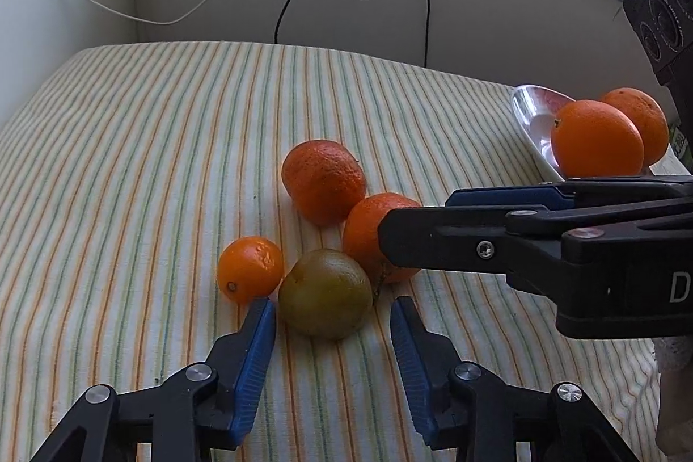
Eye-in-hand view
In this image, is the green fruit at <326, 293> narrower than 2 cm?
No
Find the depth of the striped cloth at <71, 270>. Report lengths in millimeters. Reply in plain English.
Looking through the camera, the striped cloth at <71, 270> is about 117 mm away.
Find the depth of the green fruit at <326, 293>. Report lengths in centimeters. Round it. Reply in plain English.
The green fruit at <326, 293> is at a depth of 11 cm.
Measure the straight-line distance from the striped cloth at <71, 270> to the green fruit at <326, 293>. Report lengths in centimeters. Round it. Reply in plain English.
The striped cloth at <71, 270> and the green fruit at <326, 293> are 11 cm apart.
